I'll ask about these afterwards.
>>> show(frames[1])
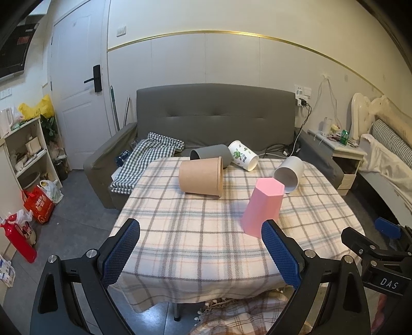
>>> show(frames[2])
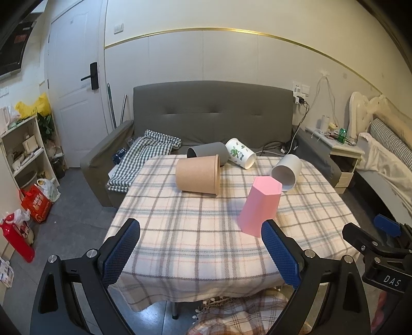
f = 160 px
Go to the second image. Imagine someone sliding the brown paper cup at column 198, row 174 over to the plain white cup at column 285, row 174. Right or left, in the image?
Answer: Right
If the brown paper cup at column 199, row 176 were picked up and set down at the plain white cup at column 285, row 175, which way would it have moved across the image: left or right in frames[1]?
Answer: Right
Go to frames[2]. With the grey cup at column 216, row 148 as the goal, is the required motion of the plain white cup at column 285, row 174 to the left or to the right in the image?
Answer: Left
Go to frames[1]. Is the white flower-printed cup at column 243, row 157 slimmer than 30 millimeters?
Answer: No
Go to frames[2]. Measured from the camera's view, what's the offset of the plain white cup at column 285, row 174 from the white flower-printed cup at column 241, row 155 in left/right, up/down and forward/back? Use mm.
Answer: Right 107 millimeters; down 55 millimeters; back 60 millimeters
